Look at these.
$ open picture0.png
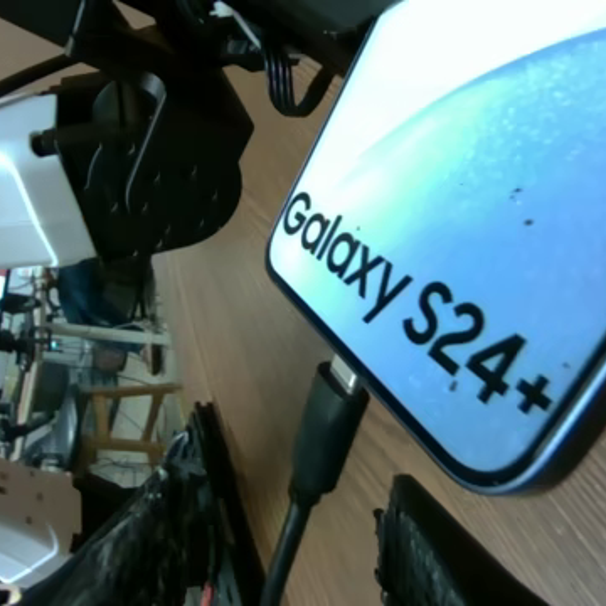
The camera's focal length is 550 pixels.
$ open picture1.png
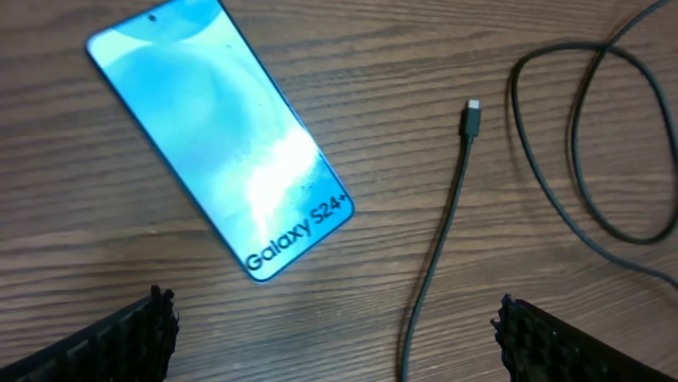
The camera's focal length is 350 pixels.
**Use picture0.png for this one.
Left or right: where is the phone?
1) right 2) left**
1) right

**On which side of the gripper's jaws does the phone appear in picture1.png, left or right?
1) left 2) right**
1) left

